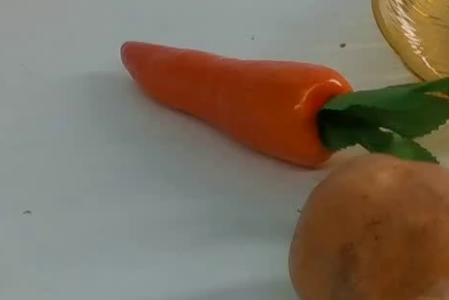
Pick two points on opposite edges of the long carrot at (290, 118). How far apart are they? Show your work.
Actual span: about 4.0 cm
Endpoints: (286, 162), (297, 62)
Apparent span = sqrt((297 - 286)^2 + (162 - 62)^2) = 101 px
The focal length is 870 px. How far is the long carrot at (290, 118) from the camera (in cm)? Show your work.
Distance = focal length * actual span / apparent span = 870 * 4.0 / 101 = 34.5 cm
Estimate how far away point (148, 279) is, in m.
0.331
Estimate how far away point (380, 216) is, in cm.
24.9
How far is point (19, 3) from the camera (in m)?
0.532
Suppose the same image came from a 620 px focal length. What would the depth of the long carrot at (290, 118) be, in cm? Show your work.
Distance = focal length * actual span / apparent span = 620 * 4.0 / 101 = 24.6 cm
